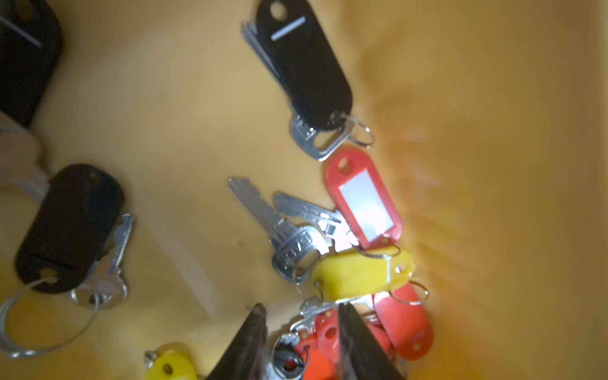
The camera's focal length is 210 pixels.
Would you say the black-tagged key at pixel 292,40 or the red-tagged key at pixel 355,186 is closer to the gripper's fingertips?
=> The red-tagged key.
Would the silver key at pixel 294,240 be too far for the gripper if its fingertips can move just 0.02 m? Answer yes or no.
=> Yes.
